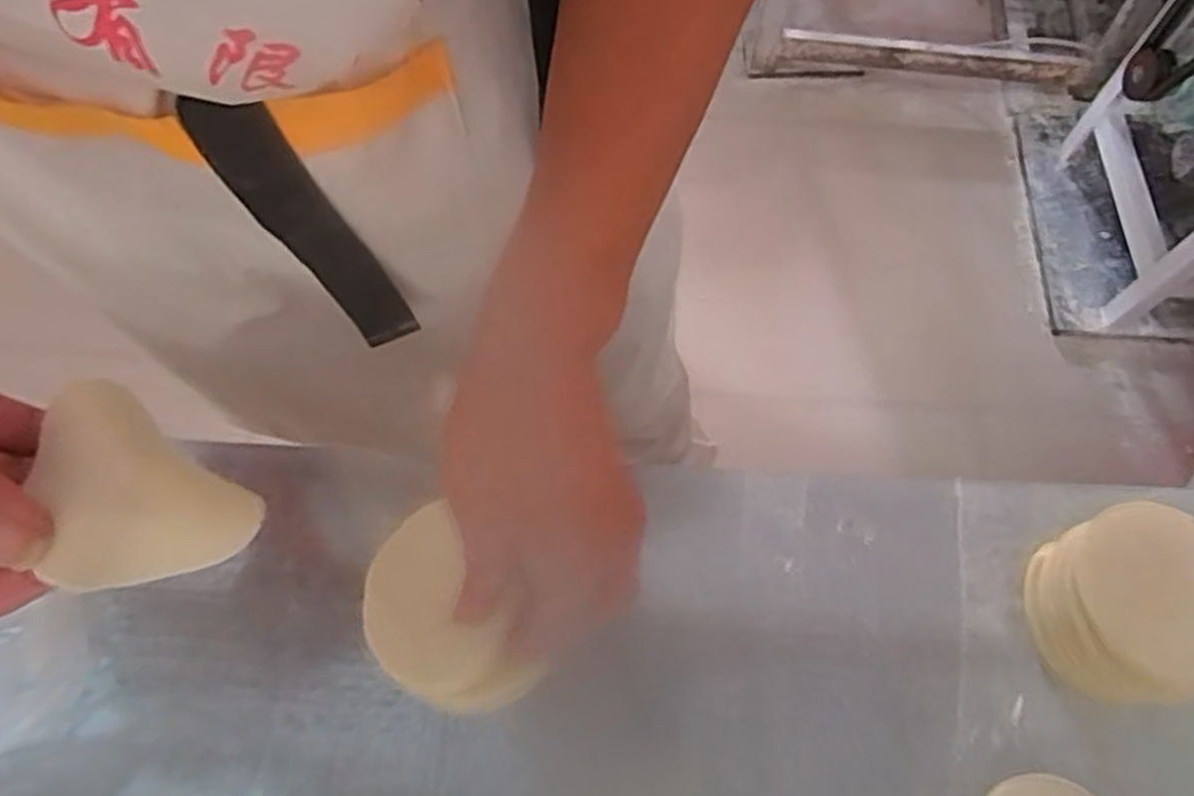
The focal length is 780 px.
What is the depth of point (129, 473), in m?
0.271
